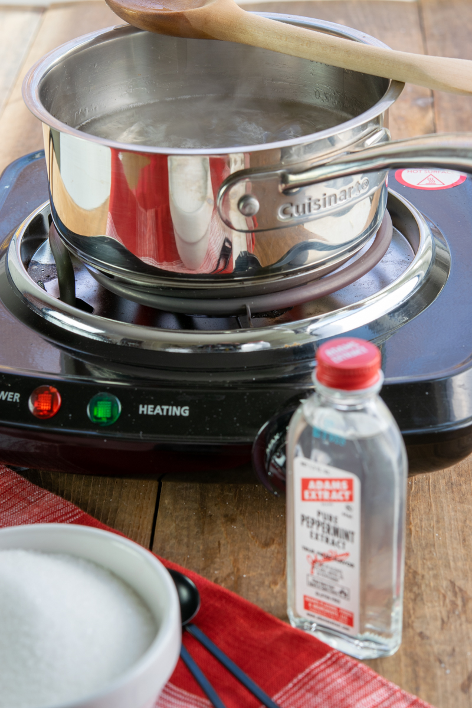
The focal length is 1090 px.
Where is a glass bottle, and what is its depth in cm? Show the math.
Position in the image: (346, 507)
Edges: (343, 337), (351, 655)
Apparent size = √((351 − 343)² + (655 − 337)²) = 318 px
Real size ≈ 12.1 cm
Depth = focal length × real size / apparent size = 1090 × 12.1 / 318 = 41.5 cm
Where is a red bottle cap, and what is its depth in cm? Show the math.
Position in the image: (348, 364)
Edges: (318, 363), (380, 364)
Apparent size = √((380 − 318)² + (364 − 363)²) = 62 px
Real size ≈ 2.2 cm
Depth = focal length × real size / apparent size = 1090 × 2.2 / 62 = 38.7 cm
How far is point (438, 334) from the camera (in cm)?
48.8
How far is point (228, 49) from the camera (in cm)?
57.4
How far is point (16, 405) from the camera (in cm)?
47.6
